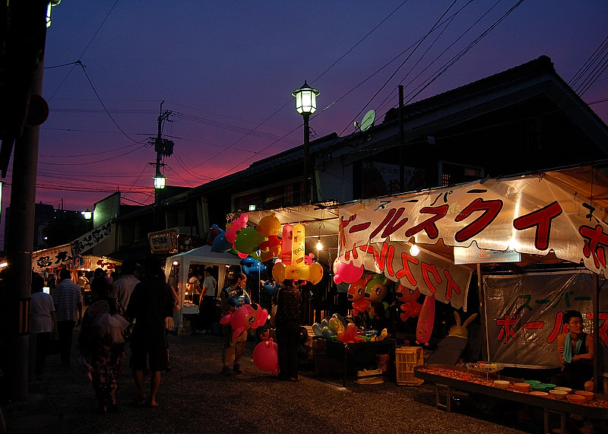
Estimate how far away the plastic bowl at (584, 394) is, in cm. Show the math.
Edges: (575, 392), (594, 396)
Physical size: about 22.7 cm
Apparent size = sqrt((594 - 575)^2 + (396 - 392)^2) = 19 px
Focal length: about 510 px
Depth = focal length * physical size / apparent size = 510 * 22.7 / 19 = 609.3 cm
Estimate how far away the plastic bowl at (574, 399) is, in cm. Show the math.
Edges: (566, 397), (585, 400)
Physical size: about 22.9 cm
Apparent size = sqrt((585 - 566)^2 + (400 - 397)^2) = 19 px
Depth = focal length * physical size / apparent size = 510 * 22.9 / 19 = 614.7 cm
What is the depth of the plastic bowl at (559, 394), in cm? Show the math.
Edges: (549, 391), (567, 394)
Physical size: about 22.5 cm
Apparent size = sqrt((567 - 549)^2 + (394 - 391)^2) = 18 px
Depth = focal length * physical size / apparent size = 510 * 22.5 / 18 = 637.5 cm
